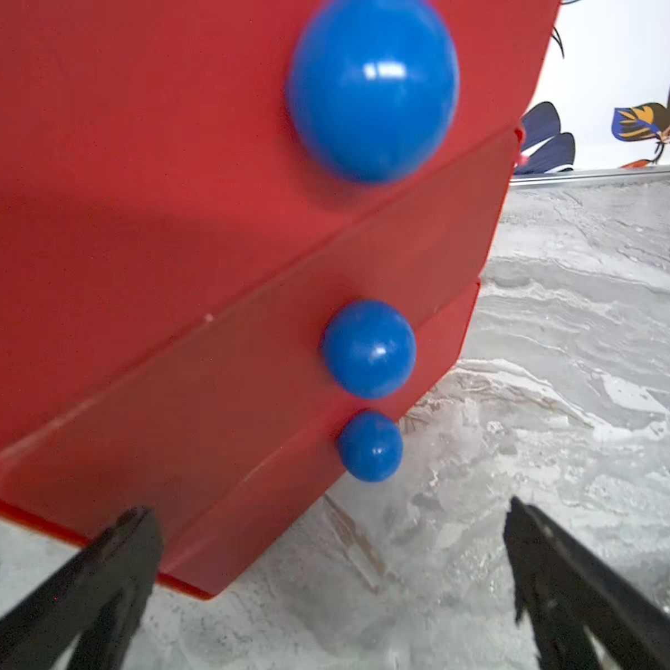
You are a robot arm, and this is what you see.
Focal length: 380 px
The lowest knob located at (369, 448) and the red drawer located at (98, 233) sit about 0.135 m from each other.
Of the red drawer and the lowest knob, nearest the camera position is the red drawer.
Side to side, the width of the lowest knob is about 0.029 m.
